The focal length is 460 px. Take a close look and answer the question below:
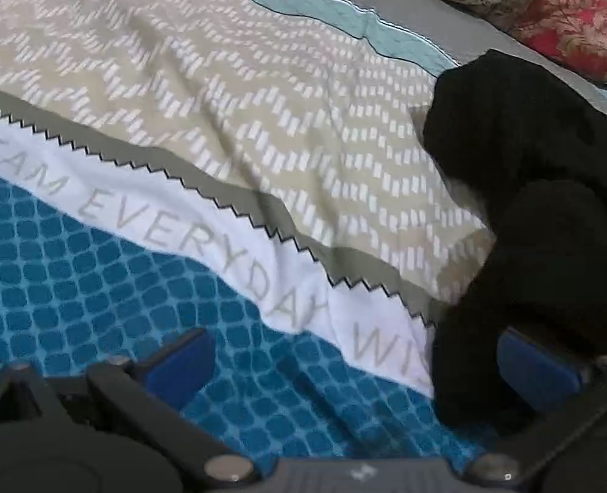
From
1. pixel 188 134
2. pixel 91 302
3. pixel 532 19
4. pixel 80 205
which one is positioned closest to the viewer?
pixel 91 302

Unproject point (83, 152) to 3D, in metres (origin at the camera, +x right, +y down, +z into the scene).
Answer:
(-0.112, -0.045, 0.206)

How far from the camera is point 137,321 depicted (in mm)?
155

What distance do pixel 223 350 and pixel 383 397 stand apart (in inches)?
2.73

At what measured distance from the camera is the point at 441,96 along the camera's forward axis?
0.320 metres

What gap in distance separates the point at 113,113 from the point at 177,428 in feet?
0.683

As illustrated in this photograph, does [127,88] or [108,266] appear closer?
[108,266]

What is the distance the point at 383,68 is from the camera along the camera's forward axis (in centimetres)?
38.3

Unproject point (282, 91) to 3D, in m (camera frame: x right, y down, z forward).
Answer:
(-0.015, -0.099, 0.279)

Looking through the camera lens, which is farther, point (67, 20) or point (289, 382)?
point (67, 20)

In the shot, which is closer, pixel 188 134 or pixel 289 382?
pixel 289 382

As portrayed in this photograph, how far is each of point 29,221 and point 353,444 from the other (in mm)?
163

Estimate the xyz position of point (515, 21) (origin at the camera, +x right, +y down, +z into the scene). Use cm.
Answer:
(32.2, -35.0, 58.6)

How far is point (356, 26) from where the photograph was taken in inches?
16.47

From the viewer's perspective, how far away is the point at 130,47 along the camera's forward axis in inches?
10.47

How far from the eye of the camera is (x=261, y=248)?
8.23 inches

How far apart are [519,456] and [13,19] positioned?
387 millimetres

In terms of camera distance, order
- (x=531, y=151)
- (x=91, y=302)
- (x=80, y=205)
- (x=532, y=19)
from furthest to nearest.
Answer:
(x=532, y=19) > (x=531, y=151) > (x=80, y=205) > (x=91, y=302)

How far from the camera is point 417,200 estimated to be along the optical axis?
0.278 m

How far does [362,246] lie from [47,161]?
0.168m

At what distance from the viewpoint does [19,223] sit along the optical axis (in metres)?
0.169

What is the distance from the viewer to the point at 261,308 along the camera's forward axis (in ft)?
0.627

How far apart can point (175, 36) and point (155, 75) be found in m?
0.035
